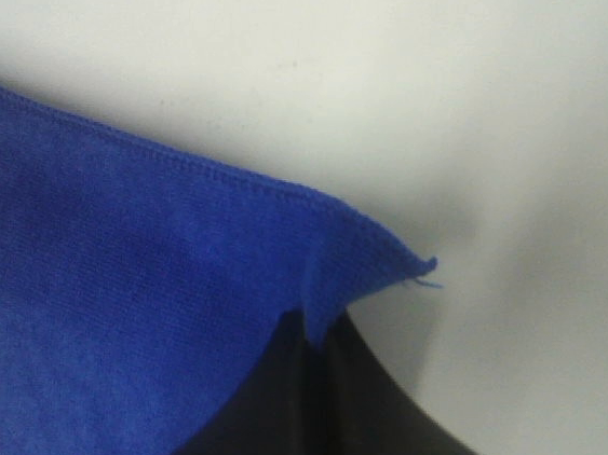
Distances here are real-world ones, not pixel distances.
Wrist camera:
Between the spot at pixel x=598, y=166 and the spot at pixel x=120, y=91, the distance is 15.5 cm.
In camera coordinates, the spot at pixel x=591, y=269 has a depth of 16.0 cm.
Looking through the camera, the spot at pixel x=241, y=128 is about 17.7 cm away.
The spot at pixel x=339, y=54 and the spot at pixel x=591, y=269 sit about 10.1 cm from each other.
In this image, the depth of the spot at pixel x=555, y=154 is roughly 16.3 cm.
Measured from the camera, the spot at pixel x=120, y=91 is 18.5 cm away.
Measured point to point, the spot at pixel x=555, y=154 and the spot at pixel x=241, y=128 are 9.8 cm apart.
